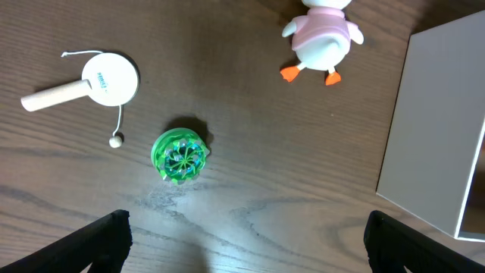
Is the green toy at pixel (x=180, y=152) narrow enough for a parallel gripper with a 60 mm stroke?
yes
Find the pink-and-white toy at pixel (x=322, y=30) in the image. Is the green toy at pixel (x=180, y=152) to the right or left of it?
left
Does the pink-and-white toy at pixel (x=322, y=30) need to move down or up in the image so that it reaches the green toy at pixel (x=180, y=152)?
down
